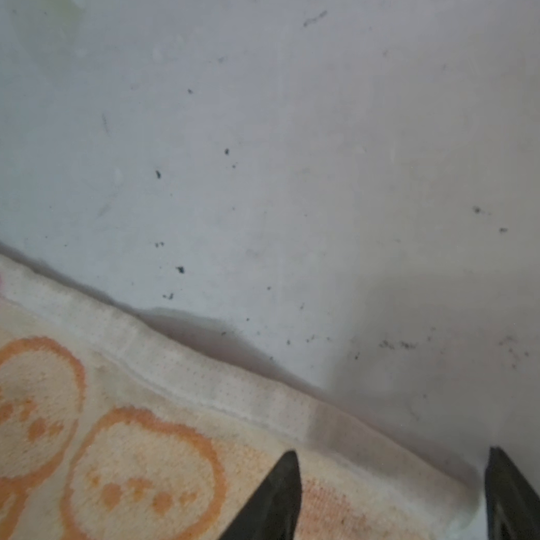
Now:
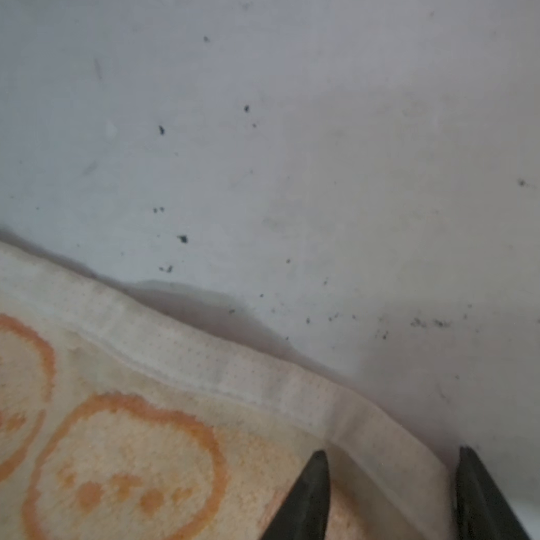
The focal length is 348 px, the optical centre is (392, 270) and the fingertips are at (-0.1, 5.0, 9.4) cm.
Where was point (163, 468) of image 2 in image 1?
[170, 474]
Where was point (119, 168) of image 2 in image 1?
[126, 209]
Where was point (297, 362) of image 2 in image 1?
[282, 380]
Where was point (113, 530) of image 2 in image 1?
[131, 525]
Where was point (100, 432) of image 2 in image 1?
[118, 441]
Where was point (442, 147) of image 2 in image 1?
[401, 179]
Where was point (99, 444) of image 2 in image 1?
[117, 451]
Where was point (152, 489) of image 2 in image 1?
[162, 492]
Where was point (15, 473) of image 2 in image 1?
[55, 473]
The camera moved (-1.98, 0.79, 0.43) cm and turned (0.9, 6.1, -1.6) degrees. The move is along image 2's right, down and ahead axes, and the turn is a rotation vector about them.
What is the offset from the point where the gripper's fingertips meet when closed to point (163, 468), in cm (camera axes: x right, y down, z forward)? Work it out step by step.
In image 1: (170, 474)
Lens distortion: small
Corrected for the turn = (170, 474) rotated by (-0.9, -6.1, 1.6) degrees = (105, 491)
Disparity in x = 105 - 163 = -58 px
Pixels from centre = 105 - 392 = -287 px
Depth = (focal length · move right - pixels from centre · move ahead) / disparity = (348 · (-1.98) - (-287) · 0.43) / (-58) = (-689.04 - (-123.41)) / (-58) = -565.63 / (-58) = 9.8 cm
Right of the camera ≈ -6.4 cm
Down from the camera ≈ 5.2 cm
Offset = (right, down, depth) - fingertips = (-6.4, 5.2, 9.8) - (-0.1, 5.0, 9.4) = (-6.3, 0.2, 0.4) cm
Would closing now pinch that exact spot? no
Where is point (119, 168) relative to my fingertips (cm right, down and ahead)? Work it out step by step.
In image 1: (126, 209)
Lens distortion: small
Corrected for the turn = (126, 209) rotated by (-0.9, -6.1, 1.6) degrees = (65, 201)
Disparity in x = 65 - 119 = -54 px
Pixels from centre = 65 - 392 = -327 px
Depth = (focal length · move right - pixels from centre · move ahead) / disparity = (348 · (-1.98) - (-327) · 0.43) / (-54) = (-689.04 - (-140.61)) / (-54) = -548.43 / (-54) = 10.2 cm
Right of the camera ≈ -8.0 cm
Down from the camera ≈ -2.8 cm
Offset = (right, down, depth) - fingertips = (-8.0, -2.8, 10.2) - (-0.1, 5.0, 9.4) = (-7.9, -7.8, 0.8) cm
Would closing now pinch that exact spot? no
